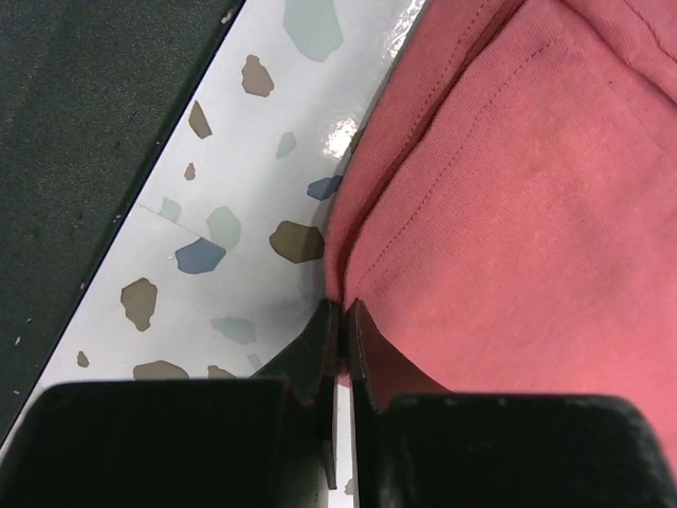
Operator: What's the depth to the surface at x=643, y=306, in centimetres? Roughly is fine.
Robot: Close to 18 cm.
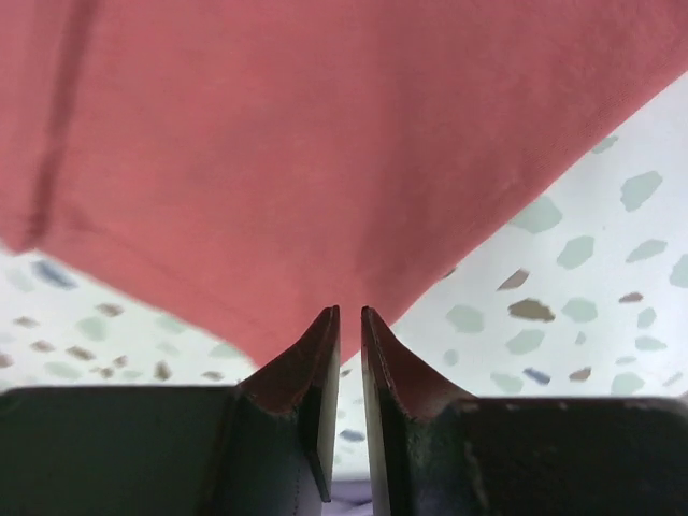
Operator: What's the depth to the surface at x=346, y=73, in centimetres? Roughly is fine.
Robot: Close to 13 cm.
